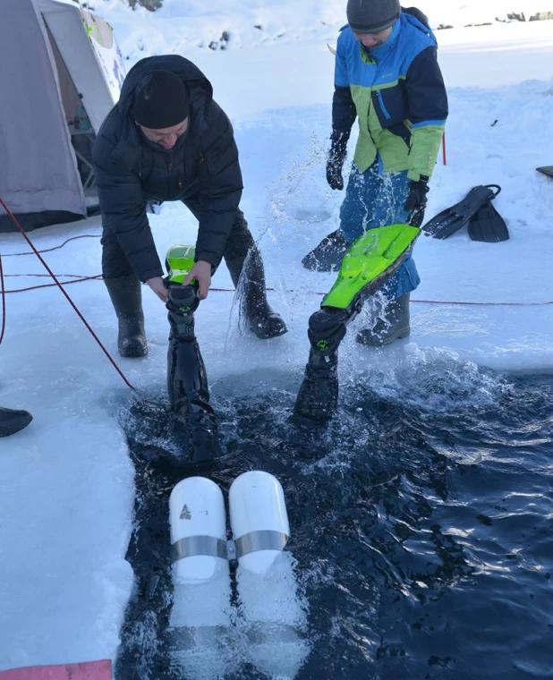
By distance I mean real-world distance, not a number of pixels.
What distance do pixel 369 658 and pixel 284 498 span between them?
663 millimetres

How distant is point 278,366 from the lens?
12.6 feet

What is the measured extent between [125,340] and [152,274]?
0.83 m

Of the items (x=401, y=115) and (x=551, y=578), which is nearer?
(x=551, y=578)

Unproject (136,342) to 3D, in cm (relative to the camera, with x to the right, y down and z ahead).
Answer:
(-84, 1, 396)

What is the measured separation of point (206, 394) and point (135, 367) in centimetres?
81

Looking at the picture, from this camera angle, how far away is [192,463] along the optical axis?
3.01m

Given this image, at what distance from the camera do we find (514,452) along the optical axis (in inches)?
120

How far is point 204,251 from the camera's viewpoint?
10.9 feet

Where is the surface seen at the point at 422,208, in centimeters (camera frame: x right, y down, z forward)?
(79, -71, 358)

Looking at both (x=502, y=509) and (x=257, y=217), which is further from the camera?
(x=257, y=217)

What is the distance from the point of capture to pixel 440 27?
65.1 ft

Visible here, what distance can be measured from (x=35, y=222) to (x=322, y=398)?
4.73m

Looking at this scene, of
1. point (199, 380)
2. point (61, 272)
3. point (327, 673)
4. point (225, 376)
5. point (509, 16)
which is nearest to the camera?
point (327, 673)

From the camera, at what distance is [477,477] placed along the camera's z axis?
9.48 feet

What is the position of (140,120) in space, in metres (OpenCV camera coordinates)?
(-0.57, -0.93, 2.79)

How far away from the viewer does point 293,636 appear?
7.03 ft

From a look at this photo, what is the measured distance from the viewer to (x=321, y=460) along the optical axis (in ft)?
9.85

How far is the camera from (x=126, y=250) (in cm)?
329

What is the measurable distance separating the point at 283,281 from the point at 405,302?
1.31 meters

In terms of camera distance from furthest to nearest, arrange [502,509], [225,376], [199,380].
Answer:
[225,376]
[199,380]
[502,509]

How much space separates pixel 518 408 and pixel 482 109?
5049 millimetres

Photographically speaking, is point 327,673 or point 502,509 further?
point 502,509
